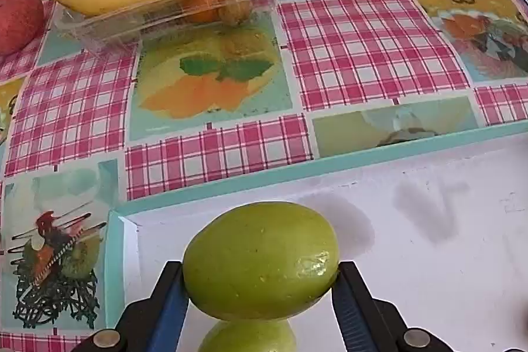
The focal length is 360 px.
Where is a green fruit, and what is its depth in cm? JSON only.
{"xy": [263, 260], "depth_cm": 10.3}
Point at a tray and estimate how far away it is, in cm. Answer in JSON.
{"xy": [462, 229], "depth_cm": 18.8}
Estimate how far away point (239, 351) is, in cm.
14.7
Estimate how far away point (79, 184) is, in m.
0.238
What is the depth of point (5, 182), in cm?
24.9
